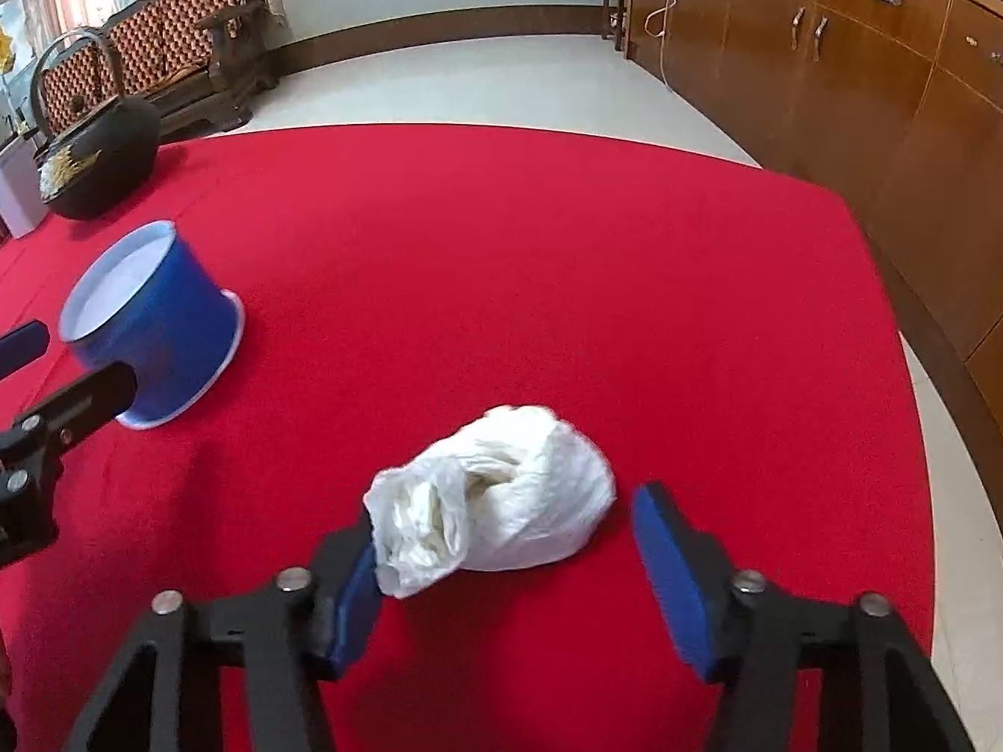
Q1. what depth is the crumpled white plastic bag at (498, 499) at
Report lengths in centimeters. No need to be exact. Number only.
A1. 10

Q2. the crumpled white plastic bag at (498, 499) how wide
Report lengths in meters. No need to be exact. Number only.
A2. 0.04

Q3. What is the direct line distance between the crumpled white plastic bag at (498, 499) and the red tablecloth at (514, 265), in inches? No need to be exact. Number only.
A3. 4

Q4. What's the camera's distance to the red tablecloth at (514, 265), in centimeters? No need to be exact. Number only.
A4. 19

